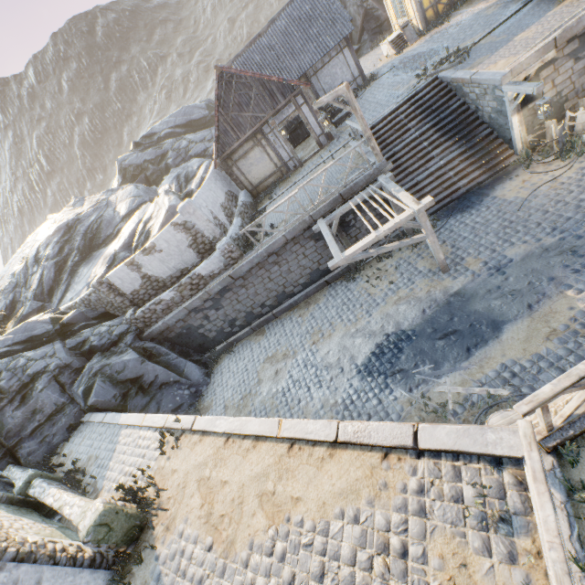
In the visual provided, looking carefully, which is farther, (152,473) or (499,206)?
(499,206)

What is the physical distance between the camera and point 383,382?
9.28 meters

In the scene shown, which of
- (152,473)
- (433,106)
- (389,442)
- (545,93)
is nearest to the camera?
(389,442)

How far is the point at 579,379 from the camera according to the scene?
3.13 meters

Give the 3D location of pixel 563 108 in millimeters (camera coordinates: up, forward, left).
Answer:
(6774, 10758, -9968)

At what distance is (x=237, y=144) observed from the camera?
15.5 metres

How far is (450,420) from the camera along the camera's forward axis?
7.55 meters

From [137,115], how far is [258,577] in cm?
10058

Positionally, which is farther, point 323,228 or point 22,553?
point 323,228

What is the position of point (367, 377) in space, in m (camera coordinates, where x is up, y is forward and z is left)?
(-2.81, 9.73, -2.51)

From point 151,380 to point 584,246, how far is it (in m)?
16.9

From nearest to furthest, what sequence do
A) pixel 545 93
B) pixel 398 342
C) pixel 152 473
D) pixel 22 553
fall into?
pixel 22 553 → pixel 152 473 → pixel 398 342 → pixel 545 93

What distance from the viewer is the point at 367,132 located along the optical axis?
10594 millimetres

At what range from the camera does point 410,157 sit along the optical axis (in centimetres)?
1330

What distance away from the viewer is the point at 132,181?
102 ft

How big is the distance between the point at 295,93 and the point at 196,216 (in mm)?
7926

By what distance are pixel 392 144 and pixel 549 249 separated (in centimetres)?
809

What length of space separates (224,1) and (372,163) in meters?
97.4

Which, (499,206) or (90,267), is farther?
(90,267)

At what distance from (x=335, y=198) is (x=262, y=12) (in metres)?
78.8

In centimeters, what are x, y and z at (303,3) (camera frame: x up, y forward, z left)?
(1729, 1748, -63)

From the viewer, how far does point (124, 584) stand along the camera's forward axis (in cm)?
625

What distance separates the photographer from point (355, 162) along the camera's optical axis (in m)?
12.8
